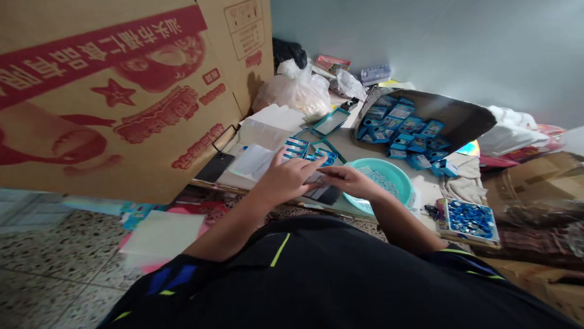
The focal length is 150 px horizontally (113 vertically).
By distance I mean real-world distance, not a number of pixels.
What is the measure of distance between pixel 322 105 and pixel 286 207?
3.571ft

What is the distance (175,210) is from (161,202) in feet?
1.16

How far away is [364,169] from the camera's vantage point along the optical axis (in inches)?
27.17

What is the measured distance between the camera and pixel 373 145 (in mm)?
815

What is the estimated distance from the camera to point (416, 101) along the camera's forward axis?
627 mm

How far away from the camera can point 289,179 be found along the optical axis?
269 millimetres

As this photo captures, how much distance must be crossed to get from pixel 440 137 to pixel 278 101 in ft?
2.89

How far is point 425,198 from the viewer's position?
0.68m

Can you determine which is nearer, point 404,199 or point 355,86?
point 404,199

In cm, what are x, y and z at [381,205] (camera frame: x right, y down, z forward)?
(17.0, 10.3, 26.9)

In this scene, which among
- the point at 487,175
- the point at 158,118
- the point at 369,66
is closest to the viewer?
the point at 158,118

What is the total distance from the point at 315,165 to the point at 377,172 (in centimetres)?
54.1

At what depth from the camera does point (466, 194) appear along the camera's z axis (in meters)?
0.68

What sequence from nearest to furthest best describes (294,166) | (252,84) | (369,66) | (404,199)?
(294,166), (404,199), (252,84), (369,66)

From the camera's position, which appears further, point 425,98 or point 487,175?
point 487,175

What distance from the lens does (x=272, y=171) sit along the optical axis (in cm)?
29.0

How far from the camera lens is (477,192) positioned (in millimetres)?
692

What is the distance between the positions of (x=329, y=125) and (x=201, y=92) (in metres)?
0.54

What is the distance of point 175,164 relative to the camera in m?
0.57

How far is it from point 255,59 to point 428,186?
3.707ft

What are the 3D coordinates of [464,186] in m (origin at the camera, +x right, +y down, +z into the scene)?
(0.921, 0.160, 0.692)

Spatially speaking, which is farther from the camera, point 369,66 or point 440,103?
point 369,66

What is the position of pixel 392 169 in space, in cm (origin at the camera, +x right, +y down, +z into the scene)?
(44.5, 3.0, 61.7)
